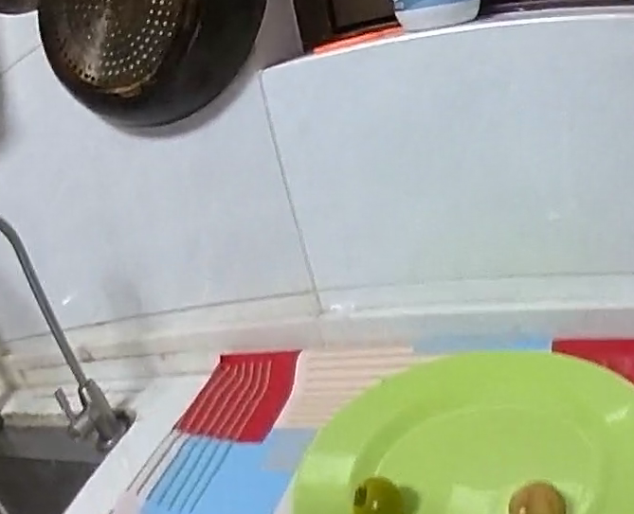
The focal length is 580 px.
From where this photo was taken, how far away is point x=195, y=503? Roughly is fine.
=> 14 in.
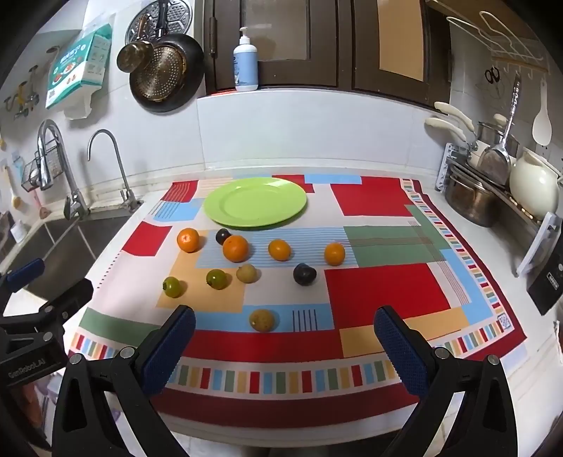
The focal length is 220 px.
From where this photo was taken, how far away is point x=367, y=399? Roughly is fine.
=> 6 in.
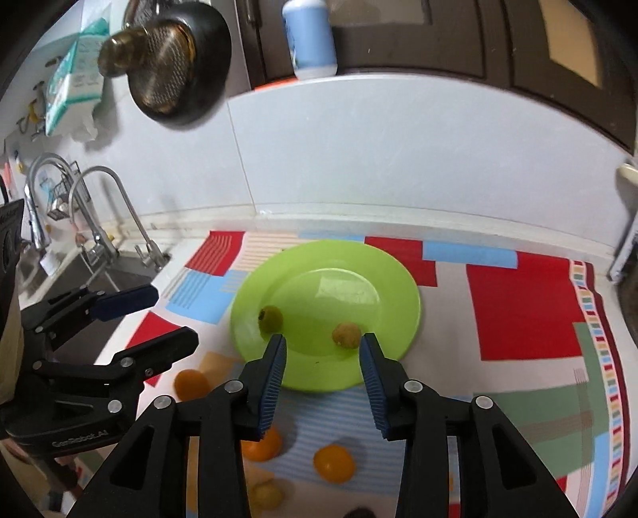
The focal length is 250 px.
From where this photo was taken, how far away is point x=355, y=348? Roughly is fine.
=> 9 in.
